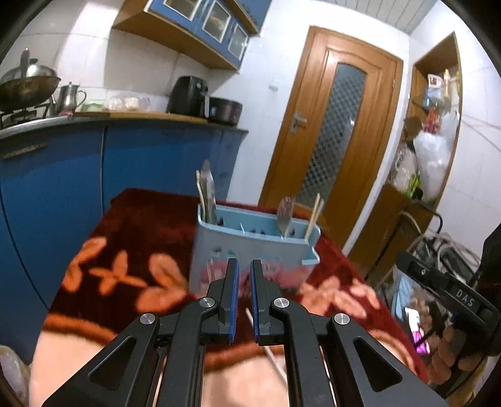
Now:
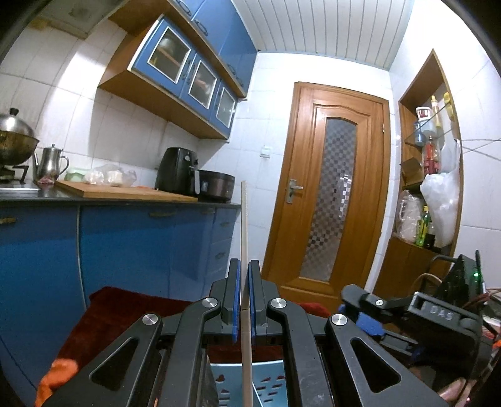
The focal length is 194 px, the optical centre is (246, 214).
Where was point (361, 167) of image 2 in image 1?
[365, 112]
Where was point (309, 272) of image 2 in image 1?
[305, 199]
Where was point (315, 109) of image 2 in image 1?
[327, 52]
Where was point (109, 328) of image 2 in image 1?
[133, 213]
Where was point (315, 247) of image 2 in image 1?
[313, 177]
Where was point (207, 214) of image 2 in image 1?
[215, 136]
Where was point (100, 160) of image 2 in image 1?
[115, 91]
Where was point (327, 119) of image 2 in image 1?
[338, 64]
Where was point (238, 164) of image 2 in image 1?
[247, 93]
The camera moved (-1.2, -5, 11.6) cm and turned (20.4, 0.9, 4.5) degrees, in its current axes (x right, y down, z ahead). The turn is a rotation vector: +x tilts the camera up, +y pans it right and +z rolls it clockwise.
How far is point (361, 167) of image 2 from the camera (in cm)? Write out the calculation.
Same point in image 1: (365, 112)
Lens distortion: too large to triangulate
Depth ≈ 125.6 cm
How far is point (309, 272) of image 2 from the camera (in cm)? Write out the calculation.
Same point in image 1: (305, 199)
Lens distortion: small
Corrected for the turn = (305, 199) rotated by (-20.4, -0.9, -4.5) degrees = (305, 265)
Shift in y = 265 - 272 = -7 px, too small to triangulate
Depth ≈ 140.3 cm
